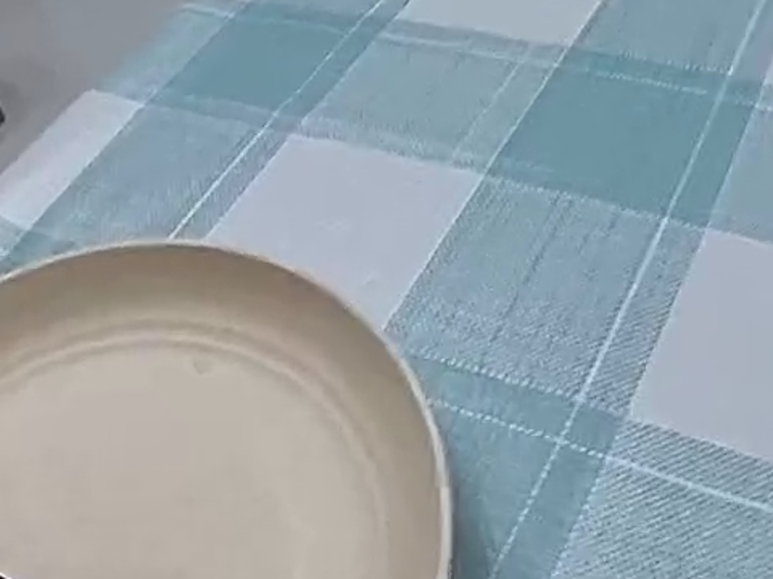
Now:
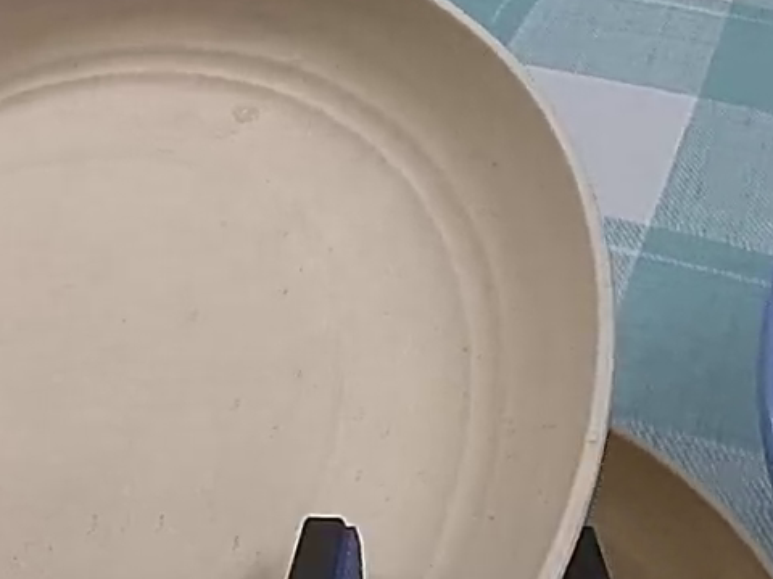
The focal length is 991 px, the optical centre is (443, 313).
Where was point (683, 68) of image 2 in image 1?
out of view
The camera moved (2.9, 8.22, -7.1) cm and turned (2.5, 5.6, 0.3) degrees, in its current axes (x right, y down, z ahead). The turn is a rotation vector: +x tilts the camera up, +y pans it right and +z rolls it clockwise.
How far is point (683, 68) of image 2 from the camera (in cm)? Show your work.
Match in image 1: out of view, so can't triangulate
Depth ≈ 35.3 cm
